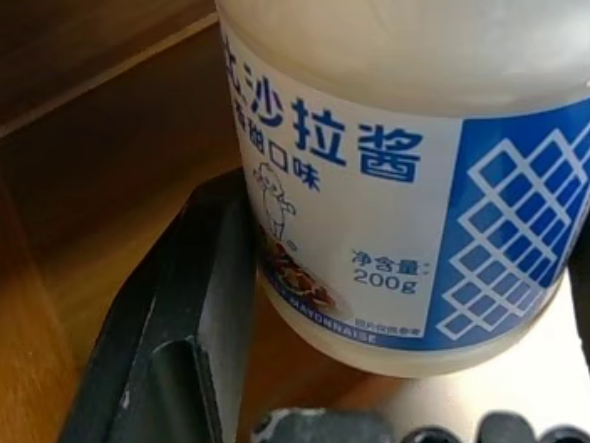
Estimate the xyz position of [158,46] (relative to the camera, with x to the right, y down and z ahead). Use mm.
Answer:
(-48, -62, 233)

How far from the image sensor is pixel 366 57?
0.06 m

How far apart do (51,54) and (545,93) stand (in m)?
0.20

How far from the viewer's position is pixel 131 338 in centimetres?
7.3

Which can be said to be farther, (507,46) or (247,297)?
(247,297)

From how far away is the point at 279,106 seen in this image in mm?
69

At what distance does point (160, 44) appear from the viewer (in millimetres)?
234

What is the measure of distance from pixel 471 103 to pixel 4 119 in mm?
201

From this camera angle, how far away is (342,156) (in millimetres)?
69

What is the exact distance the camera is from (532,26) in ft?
0.18

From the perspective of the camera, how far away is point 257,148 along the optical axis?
7.9 centimetres

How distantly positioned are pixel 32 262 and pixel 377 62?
13.8cm

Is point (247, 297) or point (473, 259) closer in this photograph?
point (473, 259)

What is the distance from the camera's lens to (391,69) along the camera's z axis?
0.193ft

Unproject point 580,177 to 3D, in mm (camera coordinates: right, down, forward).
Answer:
(33, -5, 72)

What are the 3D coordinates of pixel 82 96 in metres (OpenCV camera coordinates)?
(-0.070, -0.042, 0.223)

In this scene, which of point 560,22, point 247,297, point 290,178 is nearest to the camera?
point 560,22

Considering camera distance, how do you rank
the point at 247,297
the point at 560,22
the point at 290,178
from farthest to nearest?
1. the point at 247,297
2. the point at 290,178
3. the point at 560,22

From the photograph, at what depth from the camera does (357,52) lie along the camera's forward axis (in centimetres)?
5.9

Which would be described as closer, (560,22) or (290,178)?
(560,22)

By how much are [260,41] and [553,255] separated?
0.155 feet

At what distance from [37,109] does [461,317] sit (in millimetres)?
181
